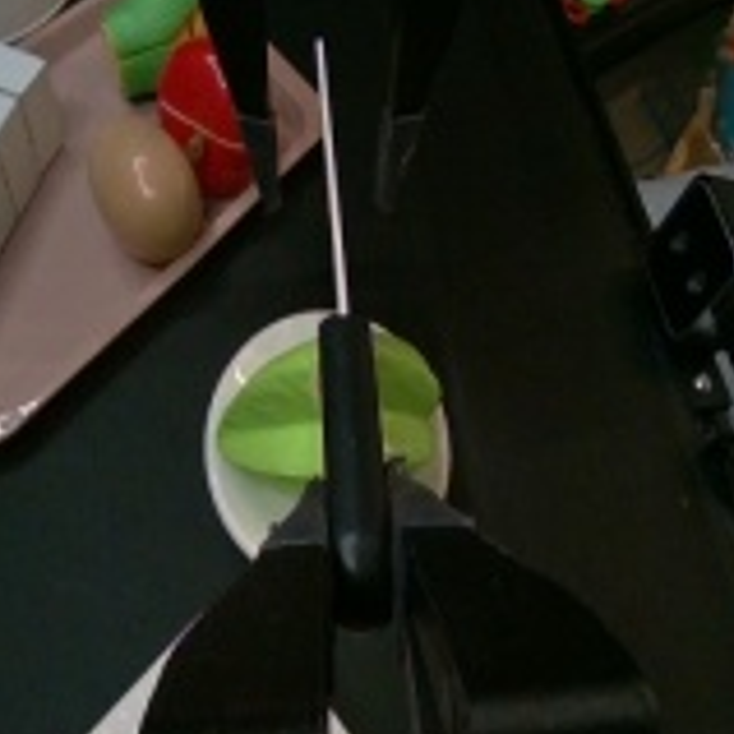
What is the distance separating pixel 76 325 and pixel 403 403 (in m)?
0.147

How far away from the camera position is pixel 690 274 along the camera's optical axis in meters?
0.327

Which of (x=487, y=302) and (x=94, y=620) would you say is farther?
(x=487, y=302)

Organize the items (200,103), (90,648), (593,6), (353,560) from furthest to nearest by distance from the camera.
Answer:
1. (593,6)
2. (200,103)
3. (90,648)
4. (353,560)

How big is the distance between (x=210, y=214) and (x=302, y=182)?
50mm

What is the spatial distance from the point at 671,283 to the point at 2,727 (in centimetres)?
30.5

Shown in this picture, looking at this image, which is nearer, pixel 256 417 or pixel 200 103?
pixel 256 417

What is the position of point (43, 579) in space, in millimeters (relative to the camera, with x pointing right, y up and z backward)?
(-120, -59, -262)

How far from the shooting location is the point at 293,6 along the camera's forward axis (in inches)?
16.47

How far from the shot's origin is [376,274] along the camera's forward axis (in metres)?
0.338

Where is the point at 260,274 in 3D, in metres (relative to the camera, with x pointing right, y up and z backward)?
(-0.049, 0.031, -0.332)

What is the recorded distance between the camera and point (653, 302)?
1.138ft

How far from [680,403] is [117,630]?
9.66 inches

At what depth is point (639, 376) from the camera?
1.072 feet

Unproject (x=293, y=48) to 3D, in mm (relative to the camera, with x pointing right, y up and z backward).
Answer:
(-41, 131, -402)

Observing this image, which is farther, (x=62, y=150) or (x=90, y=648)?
(x=62, y=150)

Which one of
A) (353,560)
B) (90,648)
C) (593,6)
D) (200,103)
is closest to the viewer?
(353,560)

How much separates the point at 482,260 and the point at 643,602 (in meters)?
0.136

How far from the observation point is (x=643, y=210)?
0.373m

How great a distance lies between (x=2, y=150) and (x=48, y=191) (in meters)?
0.033

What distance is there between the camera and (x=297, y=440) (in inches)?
10.17

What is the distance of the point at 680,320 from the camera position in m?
0.329

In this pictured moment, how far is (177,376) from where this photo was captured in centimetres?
30.5
